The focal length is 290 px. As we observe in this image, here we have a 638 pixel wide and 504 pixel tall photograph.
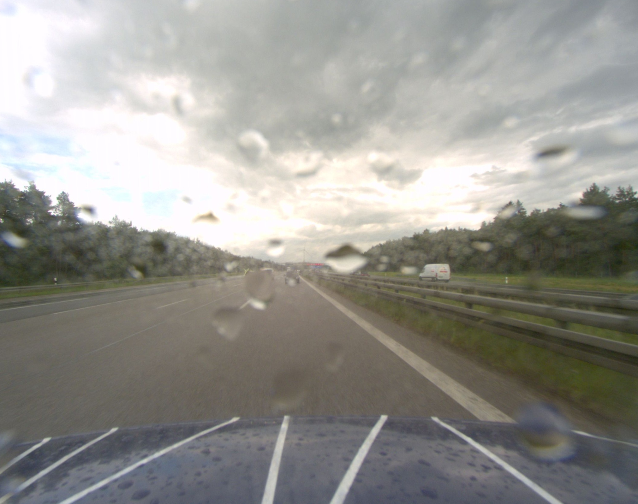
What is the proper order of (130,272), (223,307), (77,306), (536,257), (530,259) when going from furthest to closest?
(530,259) → (536,257) → (130,272) → (77,306) → (223,307)

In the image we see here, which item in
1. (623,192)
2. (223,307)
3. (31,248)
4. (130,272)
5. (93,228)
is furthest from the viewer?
(130,272)

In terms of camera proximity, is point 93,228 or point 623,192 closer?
point 93,228

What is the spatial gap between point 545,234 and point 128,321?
70.0m

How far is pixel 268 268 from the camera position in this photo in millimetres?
44340

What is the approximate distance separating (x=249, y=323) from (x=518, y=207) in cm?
9493

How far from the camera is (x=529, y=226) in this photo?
200ft

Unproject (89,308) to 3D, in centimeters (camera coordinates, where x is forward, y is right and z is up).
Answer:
(1256, -1120, -274)

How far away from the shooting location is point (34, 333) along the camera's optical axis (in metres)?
7.29

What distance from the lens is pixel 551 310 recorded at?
24.7 ft

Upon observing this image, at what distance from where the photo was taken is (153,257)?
6881 centimetres

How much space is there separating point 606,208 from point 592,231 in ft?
17.1

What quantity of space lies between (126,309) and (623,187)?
67.4 m

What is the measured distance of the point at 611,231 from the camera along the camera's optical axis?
1957 inches

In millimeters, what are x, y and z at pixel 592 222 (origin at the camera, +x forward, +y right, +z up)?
(54115, 44776, 4561)

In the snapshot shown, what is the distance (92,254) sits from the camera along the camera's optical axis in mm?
45304

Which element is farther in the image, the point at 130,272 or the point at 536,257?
the point at 536,257

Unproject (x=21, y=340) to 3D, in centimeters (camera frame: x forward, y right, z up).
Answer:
(640, -767, -228)

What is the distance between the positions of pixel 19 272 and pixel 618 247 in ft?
276

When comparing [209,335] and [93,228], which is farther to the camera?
[93,228]

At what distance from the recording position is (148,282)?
3786 cm

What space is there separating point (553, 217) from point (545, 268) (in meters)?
9.65

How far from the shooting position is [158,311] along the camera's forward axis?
449 inches
